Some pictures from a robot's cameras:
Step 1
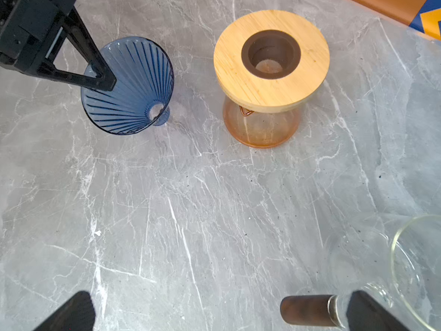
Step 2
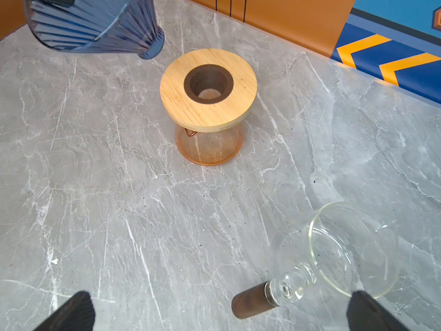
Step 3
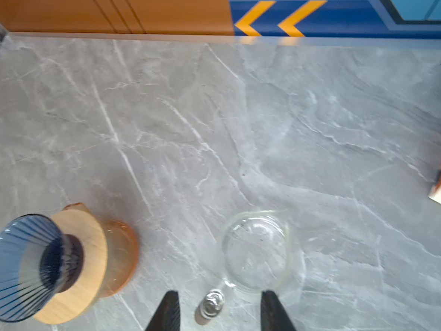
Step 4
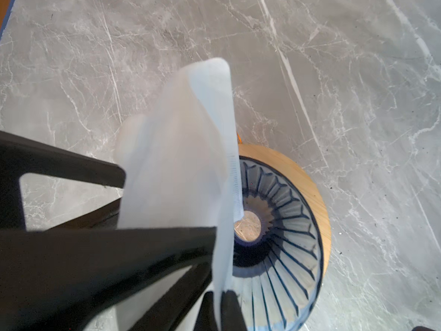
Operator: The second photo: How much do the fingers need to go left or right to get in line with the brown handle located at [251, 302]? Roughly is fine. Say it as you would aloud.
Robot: right: three centimetres
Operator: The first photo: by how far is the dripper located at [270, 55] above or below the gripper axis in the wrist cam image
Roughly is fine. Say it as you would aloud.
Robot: up: six centimetres
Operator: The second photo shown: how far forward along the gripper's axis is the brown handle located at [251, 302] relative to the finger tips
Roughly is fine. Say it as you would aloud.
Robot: nine centimetres
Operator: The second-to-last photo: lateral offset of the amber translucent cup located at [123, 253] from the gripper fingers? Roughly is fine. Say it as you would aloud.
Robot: left: fourteen centimetres
